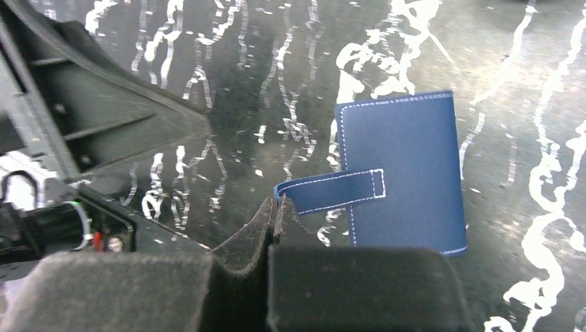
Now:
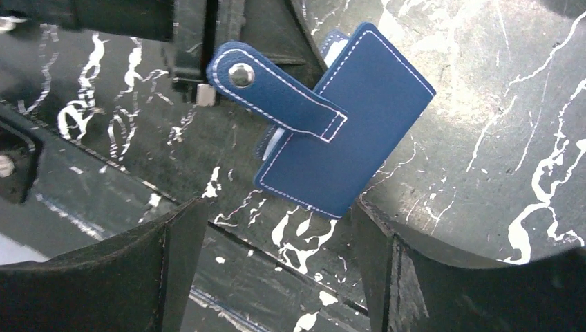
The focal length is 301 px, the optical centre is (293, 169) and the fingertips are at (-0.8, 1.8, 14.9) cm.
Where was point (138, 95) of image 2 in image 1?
[187, 178]
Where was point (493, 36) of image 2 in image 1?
[441, 67]
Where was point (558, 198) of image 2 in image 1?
[570, 205]
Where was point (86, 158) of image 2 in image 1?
[163, 231]
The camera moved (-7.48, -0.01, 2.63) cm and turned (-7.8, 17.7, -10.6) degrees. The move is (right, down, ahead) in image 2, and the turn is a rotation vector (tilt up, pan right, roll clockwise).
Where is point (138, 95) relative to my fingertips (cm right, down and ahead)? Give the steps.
In image 1: (187, 178)
Lens distortion: small
Without the rotation = (187, 178) rotated by (7.8, -17.7, 10.6) degrees = (68, 101)
Parallax in x = 68 - 138 = -70 px
Pixels from centre = 68 - 293 = -225 px
Depth = (focal length · move right - pixels from centre · move ahead) / parallax = (301 · (-7.48) - (-225) · 2.63) / (-70) = (-2251.48 - (-591.75)) / (-70) = -1659.73 / (-70) = 23.7 cm
Right of the camera = (x - centre x) · depth / focal length = (138 - 293) · 23.7 / 301 = -12.2 cm
Down from the camera = (y - centre y) · depth / focal length = (95 - 169) · 23.7 / 301 = -5.8 cm
From the fingertips = (right, down, depth) - fingertips = (-12.2, -5.8, 23.7) - (-0.8, 1.8, 14.9) = (-11.4, -7.6, 8.8) cm
Between the fingers? no
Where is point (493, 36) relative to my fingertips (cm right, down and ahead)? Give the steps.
In image 1: (441, 67)
Lens distortion: small
Without the rotation = (441, 67) rotated by (7.8, -17.7, 10.6) degrees = (361, 52)
Parallax in x = 361 - 493 = -132 px
Pixels from centre = 361 - 293 = 68 px
Depth = (focal length · move right - pixels from centre · move ahead) / parallax = (301 · (-7.48) - 68 · 2.63) / (-132) = (-2251.48 - 178.84) / (-132) = -2430.32 / (-132) = 18.4 cm
Right of the camera ≈ 12.4 cm
Down from the camera ≈ -8.2 cm
From the fingertips = (right, down, depth) - fingertips = (12.4, -8.2, 18.4) - (-0.8, 1.8, 14.9) = (13.2, -10.0, 3.5) cm
Between the fingers? no
